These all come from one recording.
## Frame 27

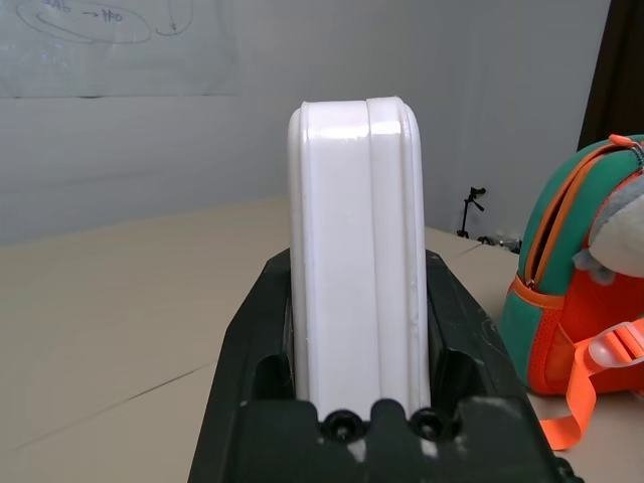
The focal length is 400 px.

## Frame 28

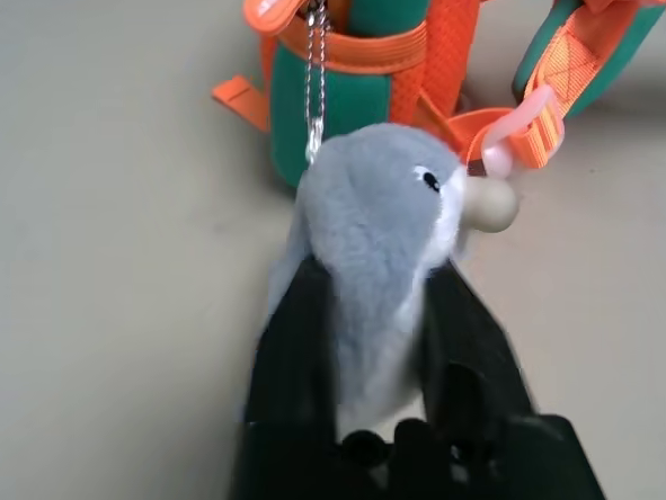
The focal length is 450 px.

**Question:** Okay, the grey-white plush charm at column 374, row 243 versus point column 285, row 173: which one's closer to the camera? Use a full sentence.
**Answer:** For the grey-white plush charm at column 374, row 243 versus point column 285, row 173, closer to the camera is the grey-white plush charm at column 374, row 243.

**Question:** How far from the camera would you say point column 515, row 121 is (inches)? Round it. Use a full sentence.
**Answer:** The estimated depth of point column 515, row 121 from the camera is 7 inches.

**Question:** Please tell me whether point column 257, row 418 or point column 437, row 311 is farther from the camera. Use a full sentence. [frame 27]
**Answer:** When point column 257, row 418 and point column 437, row 311 are compared by camera distance, the farther is point column 437, row 311.

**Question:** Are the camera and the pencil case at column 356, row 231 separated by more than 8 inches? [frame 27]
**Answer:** No.

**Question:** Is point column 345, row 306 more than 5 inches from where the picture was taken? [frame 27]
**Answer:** No.

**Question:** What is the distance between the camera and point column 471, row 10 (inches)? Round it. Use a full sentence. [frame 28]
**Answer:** Point column 471, row 10 has a depth from the camera of 7 inches.

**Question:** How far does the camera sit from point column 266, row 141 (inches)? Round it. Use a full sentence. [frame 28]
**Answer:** The range from the camera to point column 266, row 141 is 11 inches.

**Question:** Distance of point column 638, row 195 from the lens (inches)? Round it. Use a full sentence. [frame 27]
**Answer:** Point column 638, row 195 has a depth from the camera of 13 inches.

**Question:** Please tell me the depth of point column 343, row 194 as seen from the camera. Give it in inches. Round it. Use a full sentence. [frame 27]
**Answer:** Point column 343, row 194 has a depth from the camera of 3 inches.

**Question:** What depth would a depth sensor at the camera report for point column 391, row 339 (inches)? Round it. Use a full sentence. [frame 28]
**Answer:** Point column 391, row 339 has a depth from the camera of 4 inches.

